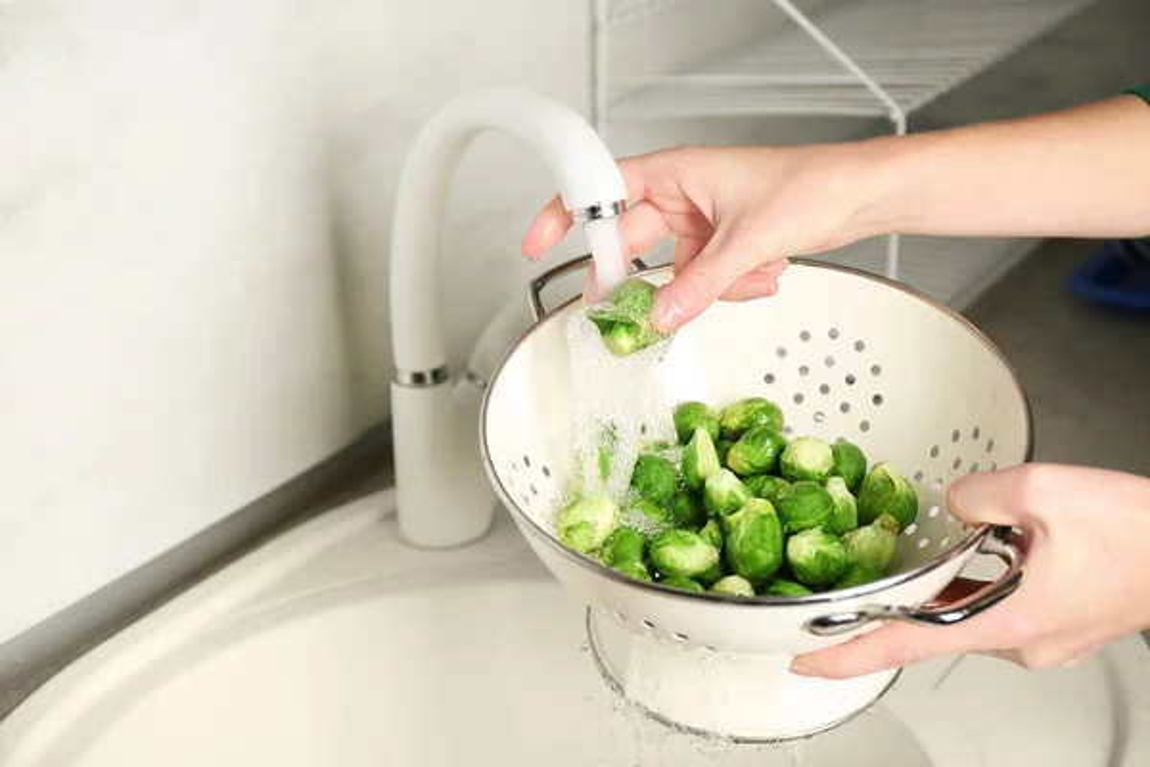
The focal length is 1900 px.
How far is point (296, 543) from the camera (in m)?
1.009
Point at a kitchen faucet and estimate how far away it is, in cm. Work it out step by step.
Location: (416, 302)
Endpoints: (405, 539), (516, 91)
Size in pixels = sqrt((516 - 405)^2 + (539 - 91)^2) = 462 px
Real size ≈ 22.9 cm
Depth = focal length * real size / size in pixels = 1900 * 22.9 / 462 = 94.2 cm
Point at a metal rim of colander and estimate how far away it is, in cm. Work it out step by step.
Location: (729, 599)
Endpoints: (495, 491), (1032, 441)
Size in pixels = sqrt((1032 - 495)^2 + (491 - 441)^2) = 539 px
Real size ≈ 21.6 cm
Depth = focal length * real size / size in pixels = 1900 * 21.6 / 539 = 76.1 cm
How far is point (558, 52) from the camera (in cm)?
111.1
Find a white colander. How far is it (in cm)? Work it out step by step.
Location: (827, 395)
Endpoints: (485, 453), (1030, 438)
Size in pixels = sqrt((1030 - 485)^2 + (453 - 438)^2) = 545 px
Real size ≈ 25.9 cm
Depth = focal length * real size / size in pixels = 1900 * 25.9 / 545 = 90.3 cm
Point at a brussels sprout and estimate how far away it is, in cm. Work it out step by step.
Location: (754, 541)
Endpoints: (754, 581), (756, 499)
Size in pixels = sqrt((756 - 754)^2 + (581 - 499)^2) = 82 px
Real size ≈ 3.7 cm
Depth = focal length * real size / size in pixels = 1900 * 3.7 / 82 = 85.7 cm
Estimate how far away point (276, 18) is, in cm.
93.0
